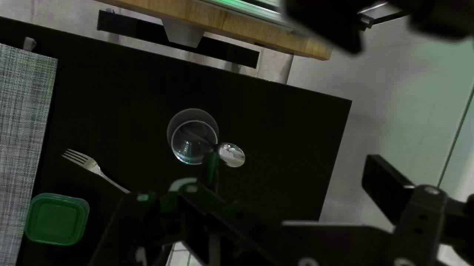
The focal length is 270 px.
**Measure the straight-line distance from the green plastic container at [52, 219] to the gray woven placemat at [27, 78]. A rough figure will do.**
Around 24 centimeters.

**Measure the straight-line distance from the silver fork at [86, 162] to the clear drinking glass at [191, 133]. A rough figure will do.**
That's roughly 20 centimeters.

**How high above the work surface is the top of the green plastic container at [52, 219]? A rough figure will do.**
Its top is 3 centimeters up.

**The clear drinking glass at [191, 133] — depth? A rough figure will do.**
Roughly 47 centimeters.

